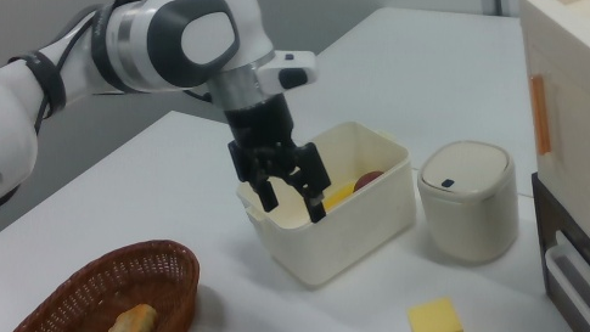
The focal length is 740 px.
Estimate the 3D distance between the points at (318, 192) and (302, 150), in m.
0.054
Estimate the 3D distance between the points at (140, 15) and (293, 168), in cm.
26.6
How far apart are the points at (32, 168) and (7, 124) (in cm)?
4.9
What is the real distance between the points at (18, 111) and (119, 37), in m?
0.167
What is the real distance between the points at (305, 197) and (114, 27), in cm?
29.2
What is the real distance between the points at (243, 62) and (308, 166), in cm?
14.0
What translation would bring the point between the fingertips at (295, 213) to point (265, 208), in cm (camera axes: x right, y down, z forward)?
-4.0, -0.4, 2.2
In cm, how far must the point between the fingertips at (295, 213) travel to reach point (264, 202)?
4.7
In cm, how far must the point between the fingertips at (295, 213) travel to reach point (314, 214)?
5.2
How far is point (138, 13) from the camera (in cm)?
73.9
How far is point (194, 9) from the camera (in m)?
0.742
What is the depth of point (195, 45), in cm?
73.9
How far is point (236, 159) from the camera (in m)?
0.950
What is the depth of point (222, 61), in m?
0.778
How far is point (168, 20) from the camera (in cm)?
72.4
